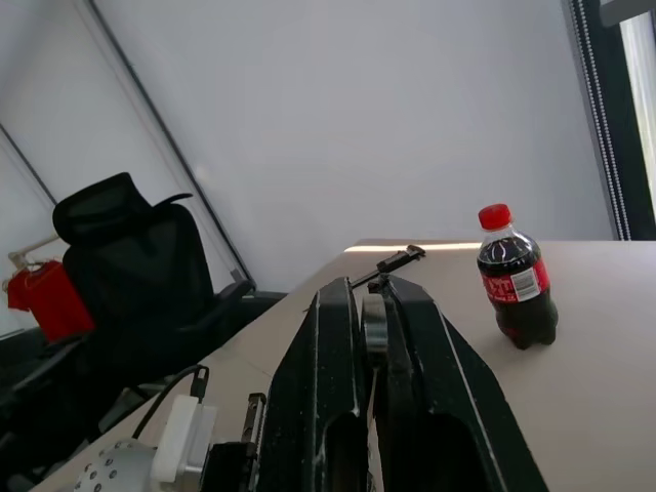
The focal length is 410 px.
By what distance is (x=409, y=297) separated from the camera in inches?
3.21

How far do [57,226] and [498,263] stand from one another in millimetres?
1141

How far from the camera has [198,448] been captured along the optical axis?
0.232 metres

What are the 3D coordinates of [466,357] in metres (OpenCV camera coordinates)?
(0.024, 0.018, 0.067)

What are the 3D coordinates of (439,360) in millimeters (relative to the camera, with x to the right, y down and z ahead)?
(19, 18, 65)

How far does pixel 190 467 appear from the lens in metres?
0.222

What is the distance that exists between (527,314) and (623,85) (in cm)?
46.2

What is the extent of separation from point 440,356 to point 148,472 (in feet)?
0.776

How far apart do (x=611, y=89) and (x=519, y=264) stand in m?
0.446

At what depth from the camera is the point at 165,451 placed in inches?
8.70

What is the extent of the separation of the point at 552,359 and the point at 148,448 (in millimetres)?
359

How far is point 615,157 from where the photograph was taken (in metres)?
0.649

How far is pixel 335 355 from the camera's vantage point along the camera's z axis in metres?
0.067

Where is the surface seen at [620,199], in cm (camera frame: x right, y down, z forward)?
(50.0, -8.2, 67.4)

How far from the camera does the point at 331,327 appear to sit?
0.073 metres

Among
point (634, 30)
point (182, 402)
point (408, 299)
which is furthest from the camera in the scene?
point (634, 30)

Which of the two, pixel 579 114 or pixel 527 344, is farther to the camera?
pixel 579 114

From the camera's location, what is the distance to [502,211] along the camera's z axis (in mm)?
373

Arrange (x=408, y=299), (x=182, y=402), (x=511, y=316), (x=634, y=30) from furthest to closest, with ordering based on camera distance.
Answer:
1. (x=634, y=30)
2. (x=511, y=316)
3. (x=182, y=402)
4. (x=408, y=299)

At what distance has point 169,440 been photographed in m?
0.225

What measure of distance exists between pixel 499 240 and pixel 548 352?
0.410ft

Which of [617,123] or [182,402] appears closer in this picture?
[182,402]
